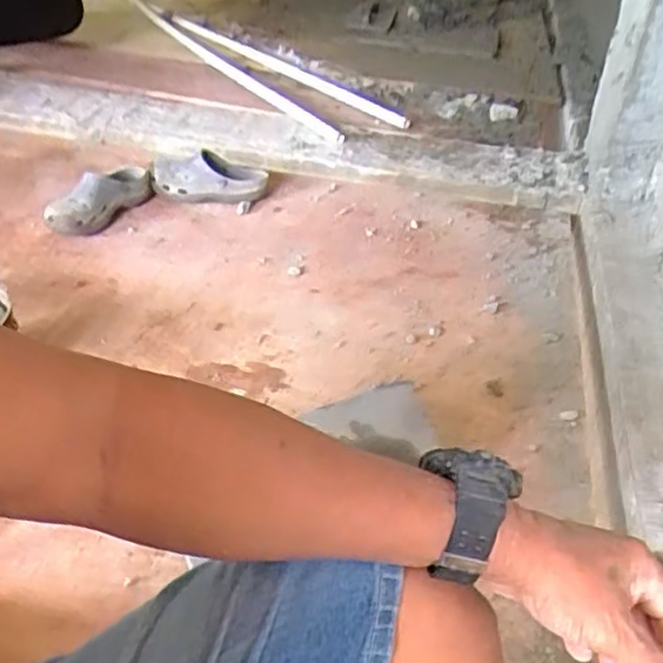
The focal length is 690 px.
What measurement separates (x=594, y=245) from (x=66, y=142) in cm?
117.8

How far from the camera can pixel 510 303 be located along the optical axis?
1162 mm

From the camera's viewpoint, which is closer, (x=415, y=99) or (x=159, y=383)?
(x=159, y=383)

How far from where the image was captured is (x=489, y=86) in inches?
103.22

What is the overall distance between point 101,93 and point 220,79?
403mm

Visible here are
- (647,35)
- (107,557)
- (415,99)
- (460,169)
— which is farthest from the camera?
(415,99)

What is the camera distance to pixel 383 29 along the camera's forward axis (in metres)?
2.14

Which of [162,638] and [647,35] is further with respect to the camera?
[647,35]

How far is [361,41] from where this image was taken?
7.759 feet

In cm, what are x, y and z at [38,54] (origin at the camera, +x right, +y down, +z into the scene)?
(-82.3, -77.7, 195.0)

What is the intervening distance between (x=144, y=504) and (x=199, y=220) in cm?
112.0

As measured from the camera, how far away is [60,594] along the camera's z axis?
720 millimetres

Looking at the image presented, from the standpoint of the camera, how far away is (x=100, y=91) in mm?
1802

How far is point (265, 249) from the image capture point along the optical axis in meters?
1.27

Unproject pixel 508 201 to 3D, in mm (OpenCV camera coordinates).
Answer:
(383, -281, 1503)

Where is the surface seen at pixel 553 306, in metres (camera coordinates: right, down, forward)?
(0.377, -0.043, 1.183)

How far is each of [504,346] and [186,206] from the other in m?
0.71

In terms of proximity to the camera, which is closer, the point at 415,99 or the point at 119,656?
the point at 119,656

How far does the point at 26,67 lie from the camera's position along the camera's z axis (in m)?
1.85

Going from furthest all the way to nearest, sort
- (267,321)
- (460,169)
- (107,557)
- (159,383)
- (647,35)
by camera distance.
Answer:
1. (460,169)
2. (647,35)
3. (267,321)
4. (107,557)
5. (159,383)

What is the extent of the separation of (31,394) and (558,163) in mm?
1556

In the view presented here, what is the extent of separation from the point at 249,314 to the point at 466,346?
0.34 m

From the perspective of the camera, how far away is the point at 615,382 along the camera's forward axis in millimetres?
1000
